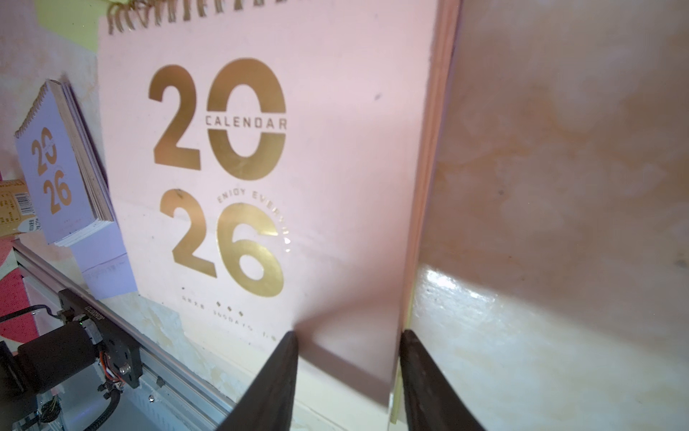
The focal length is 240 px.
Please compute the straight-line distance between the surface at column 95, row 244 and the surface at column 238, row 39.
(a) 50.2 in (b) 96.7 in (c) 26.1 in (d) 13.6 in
d
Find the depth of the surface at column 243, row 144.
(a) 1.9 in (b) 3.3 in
b
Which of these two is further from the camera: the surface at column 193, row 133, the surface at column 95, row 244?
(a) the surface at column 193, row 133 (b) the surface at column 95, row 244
b
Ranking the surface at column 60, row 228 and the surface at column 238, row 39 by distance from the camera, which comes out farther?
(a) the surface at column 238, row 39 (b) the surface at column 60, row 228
b
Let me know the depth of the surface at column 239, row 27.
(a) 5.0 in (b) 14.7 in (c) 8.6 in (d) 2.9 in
d
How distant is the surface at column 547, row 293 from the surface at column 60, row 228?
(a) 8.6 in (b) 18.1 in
b
